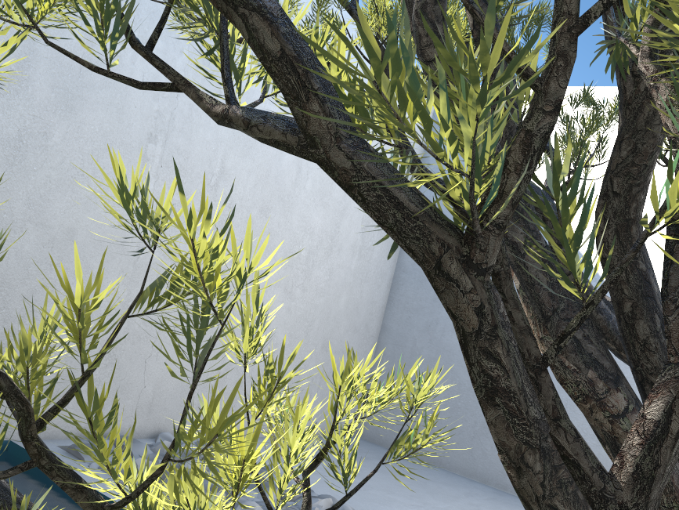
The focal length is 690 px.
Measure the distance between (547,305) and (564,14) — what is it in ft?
1.10

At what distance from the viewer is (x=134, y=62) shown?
325cm

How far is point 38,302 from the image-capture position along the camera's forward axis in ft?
9.96

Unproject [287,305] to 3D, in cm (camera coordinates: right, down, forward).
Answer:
(-33, 31, 433)

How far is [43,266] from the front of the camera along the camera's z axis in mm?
3032

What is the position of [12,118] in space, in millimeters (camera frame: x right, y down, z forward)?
(-1309, -544, 2851)

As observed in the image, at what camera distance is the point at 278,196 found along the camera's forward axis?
13.6 ft

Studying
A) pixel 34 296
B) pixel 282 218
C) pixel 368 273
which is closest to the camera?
pixel 34 296

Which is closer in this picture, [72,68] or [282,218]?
[72,68]

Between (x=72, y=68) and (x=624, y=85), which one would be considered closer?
(x=624, y=85)

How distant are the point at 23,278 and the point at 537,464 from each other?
10.1 feet

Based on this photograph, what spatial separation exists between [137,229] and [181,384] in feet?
11.8

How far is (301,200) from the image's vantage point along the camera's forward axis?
4297mm

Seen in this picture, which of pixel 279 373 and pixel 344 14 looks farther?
pixel 344 14

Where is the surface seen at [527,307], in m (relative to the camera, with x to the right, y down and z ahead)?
(0.15, 0.04, 0.53)

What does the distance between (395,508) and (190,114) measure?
2221 millimetres

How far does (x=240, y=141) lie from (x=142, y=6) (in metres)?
0.86

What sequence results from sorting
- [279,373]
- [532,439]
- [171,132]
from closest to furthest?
[532,439] < [279,373] < [171,132]

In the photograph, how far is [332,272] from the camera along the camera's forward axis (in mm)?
4650

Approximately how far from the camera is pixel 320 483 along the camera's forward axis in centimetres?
352

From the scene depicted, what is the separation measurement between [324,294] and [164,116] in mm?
1690

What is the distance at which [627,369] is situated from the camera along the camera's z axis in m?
4.15

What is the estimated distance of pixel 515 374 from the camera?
219 mm
